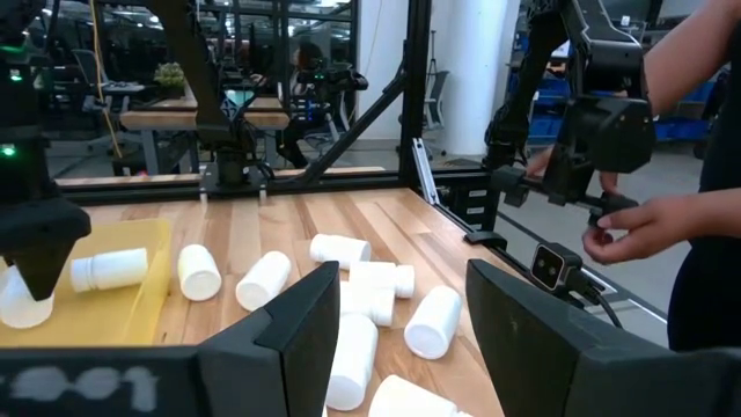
To reach the bottle at pixel (x=261, y=284), the hand has to go left.
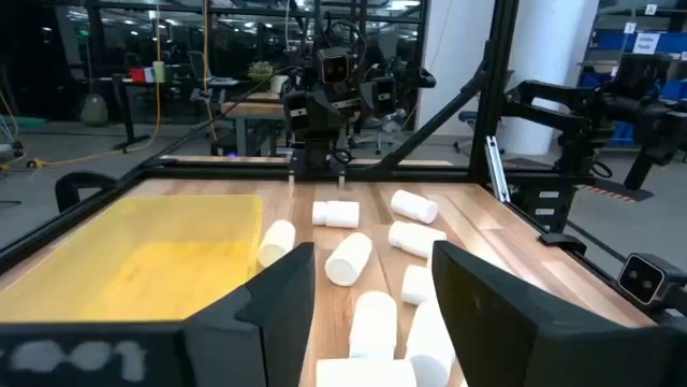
To reach the bottle at pixel (x=335, y=214), the hand has to go left.
